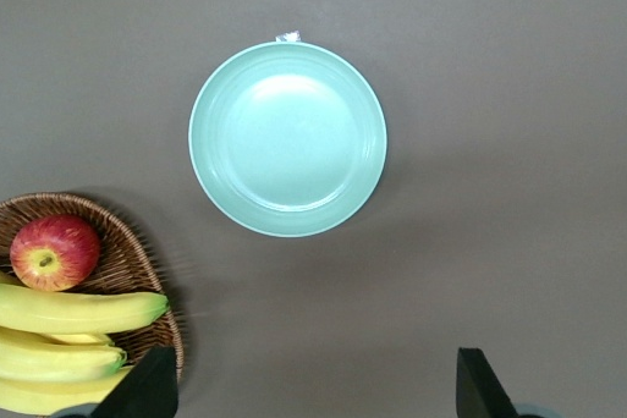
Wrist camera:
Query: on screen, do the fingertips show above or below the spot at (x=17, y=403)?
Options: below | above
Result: above
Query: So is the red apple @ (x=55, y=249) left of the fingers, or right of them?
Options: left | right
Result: left
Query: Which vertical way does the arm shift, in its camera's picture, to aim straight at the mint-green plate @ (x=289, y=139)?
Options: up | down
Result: up
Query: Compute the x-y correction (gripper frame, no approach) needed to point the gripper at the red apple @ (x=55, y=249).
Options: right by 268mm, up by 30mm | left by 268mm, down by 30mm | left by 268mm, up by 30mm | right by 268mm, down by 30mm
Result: left by 268mm, down by 30mm
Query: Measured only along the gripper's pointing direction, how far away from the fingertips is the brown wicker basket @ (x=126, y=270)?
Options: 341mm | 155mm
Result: 341mm
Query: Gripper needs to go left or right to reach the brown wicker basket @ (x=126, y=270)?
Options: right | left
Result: left
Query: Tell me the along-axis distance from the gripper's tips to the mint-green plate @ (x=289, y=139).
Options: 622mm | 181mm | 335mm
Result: 335mm
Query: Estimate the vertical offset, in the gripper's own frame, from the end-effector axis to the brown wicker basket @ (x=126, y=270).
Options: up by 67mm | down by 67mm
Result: down by 67mm
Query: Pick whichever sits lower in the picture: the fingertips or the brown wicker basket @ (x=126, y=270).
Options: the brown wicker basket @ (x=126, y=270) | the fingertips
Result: the fingertips
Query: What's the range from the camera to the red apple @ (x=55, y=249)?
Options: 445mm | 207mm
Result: 445mm
